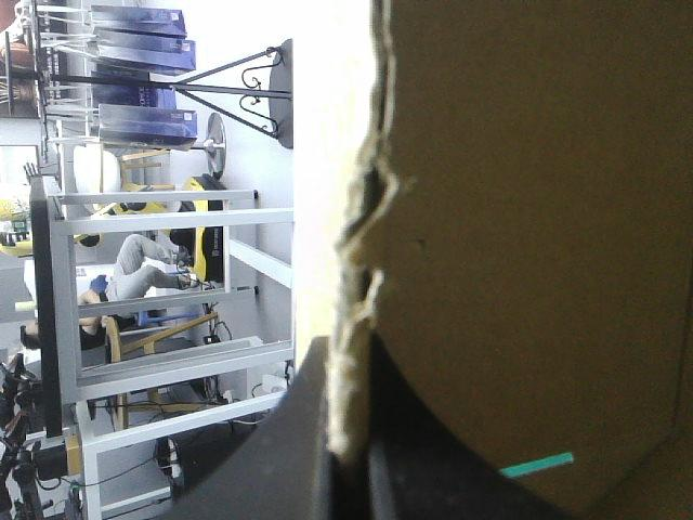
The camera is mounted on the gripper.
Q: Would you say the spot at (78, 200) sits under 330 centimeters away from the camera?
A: Yes.
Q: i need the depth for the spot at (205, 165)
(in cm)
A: 328 centimeters.
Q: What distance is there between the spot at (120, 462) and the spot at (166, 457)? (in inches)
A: 8 inches.
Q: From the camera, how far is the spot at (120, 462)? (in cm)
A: 237 centimeters.
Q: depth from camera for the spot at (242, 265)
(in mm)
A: 3006 millimeters.
